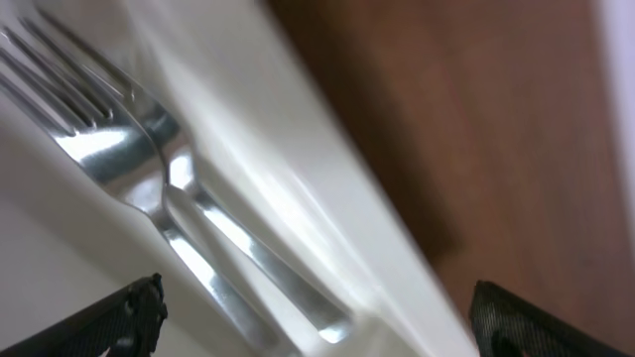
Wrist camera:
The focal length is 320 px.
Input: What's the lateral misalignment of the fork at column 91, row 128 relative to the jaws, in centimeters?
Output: Roughly 8 centimeters left for the fork at column 91, row 128.
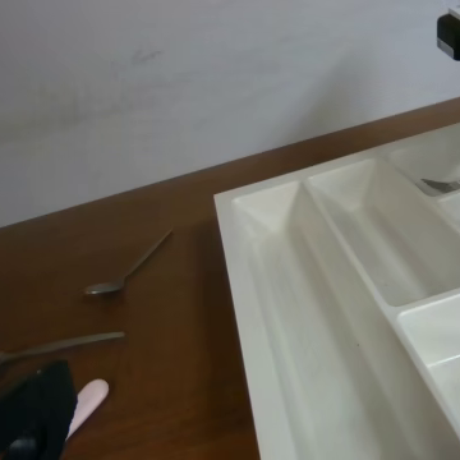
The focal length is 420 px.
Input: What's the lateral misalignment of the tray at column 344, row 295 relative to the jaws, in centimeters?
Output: Roughly 5 centimeters right for the tray at column 344, row 295.
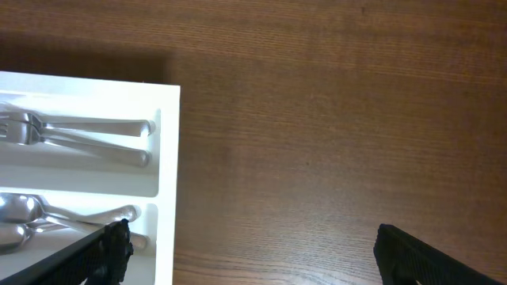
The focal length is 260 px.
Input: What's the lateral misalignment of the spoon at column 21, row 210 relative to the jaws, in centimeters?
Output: Roughly 27 centimeters left for the spoon at column 21, row 210.
